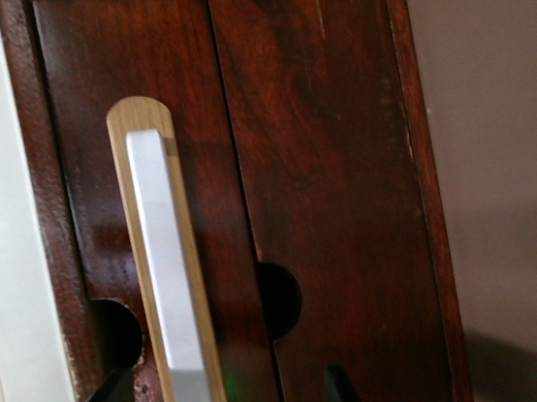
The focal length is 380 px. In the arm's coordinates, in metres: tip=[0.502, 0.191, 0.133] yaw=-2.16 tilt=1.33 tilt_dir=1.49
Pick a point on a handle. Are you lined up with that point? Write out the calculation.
Handle: pixel (172, 310)
Going straight down, the gripper lands at: (225, 357)
Gap right in the image ≈ -0.008 m
Gap up in the image ≈ 0.027 m
Image right, in the arm's axes = (cos(yaw), sin(yaw)) = (cos(-2.16), sin(-2.16)) = (-0.556, -0.831)
Image up, in the arm's axes = (-sin(yaw), cos(yaw)) = (0.831, -0.556)
Move = gap right × image right + gap up × image up = -0.008 × (-0.556, -0.831) + 0.027 × (0.831, -0.556) = (0.027, -0.008) m
Goal = tip + move = (0.502, 0.191) + (0.027, -0.008) = (0.529, 0.183) m
Length of the move = √(0.027² + (-0.008)²) = 0.028 m
Lined up (within 0.02 m)? 0.028 ≥ 0.02, so no
